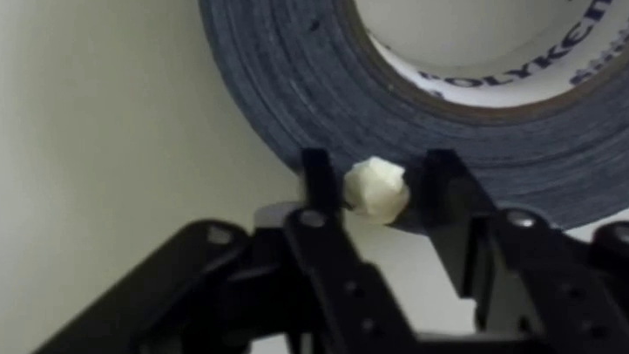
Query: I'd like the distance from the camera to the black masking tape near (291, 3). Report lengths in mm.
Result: 162 millimetres
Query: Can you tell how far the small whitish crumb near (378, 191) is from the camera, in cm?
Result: 16.3 centimetres
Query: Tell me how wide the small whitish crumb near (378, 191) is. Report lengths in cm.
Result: 1.8 centimetres
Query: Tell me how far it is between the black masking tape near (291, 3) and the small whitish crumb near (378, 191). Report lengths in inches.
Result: 2.1 inches
